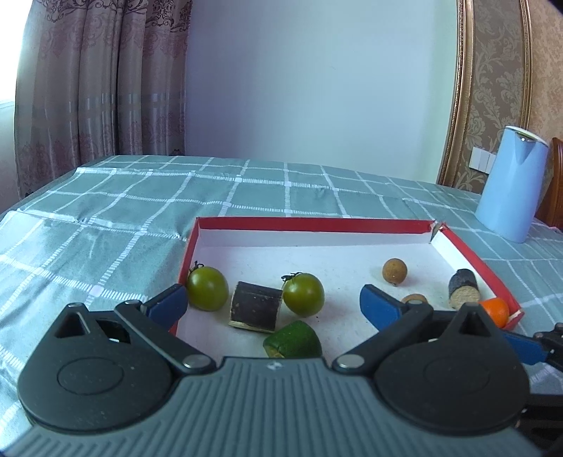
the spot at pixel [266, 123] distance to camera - 112.8 cm
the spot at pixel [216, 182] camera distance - 46.1 cm
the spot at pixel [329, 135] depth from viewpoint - 107.8 cm
